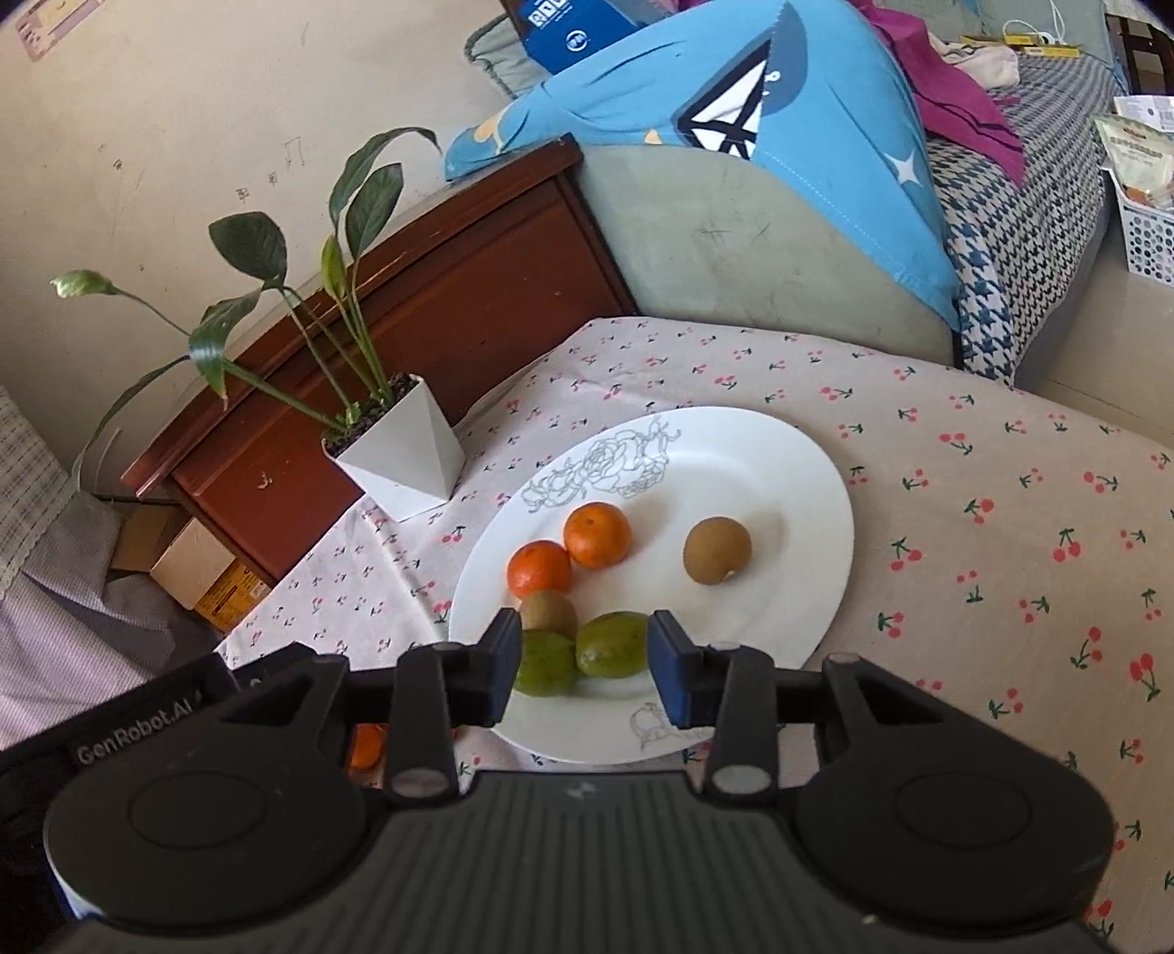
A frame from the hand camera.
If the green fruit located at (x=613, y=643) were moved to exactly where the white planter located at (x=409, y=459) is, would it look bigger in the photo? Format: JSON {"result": "no"}
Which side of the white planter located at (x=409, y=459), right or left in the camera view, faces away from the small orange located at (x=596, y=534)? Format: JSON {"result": "left"}
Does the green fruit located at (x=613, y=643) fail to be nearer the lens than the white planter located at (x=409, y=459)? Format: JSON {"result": "no"}
